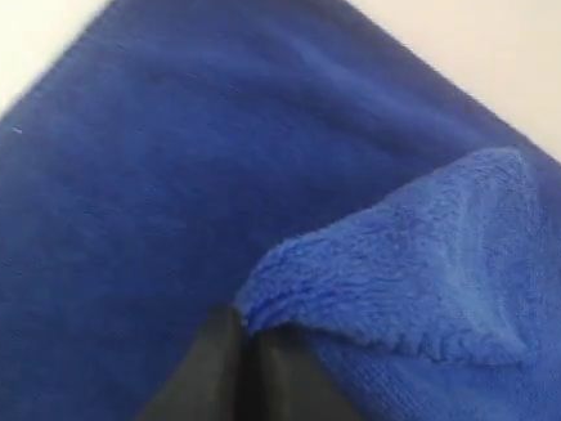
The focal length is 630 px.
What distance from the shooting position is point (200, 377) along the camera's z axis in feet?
0.294

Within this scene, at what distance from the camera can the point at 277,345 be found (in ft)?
0.330

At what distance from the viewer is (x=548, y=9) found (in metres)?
0.232

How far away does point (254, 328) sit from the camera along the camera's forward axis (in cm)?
10.7

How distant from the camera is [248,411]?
107 millimetres

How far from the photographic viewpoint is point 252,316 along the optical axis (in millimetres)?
111

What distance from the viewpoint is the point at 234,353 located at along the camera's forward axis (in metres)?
0.098

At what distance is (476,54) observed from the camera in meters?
0.231

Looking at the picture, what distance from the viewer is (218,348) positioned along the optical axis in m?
0.098

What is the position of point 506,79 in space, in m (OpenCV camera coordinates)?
(0.079, -0.046, 0.228)

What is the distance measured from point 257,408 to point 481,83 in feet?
0.551

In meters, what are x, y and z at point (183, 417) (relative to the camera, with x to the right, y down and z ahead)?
(-0.012, 0.026, 0.080)

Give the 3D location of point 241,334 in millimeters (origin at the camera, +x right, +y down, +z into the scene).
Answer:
(-6, 20, 105)
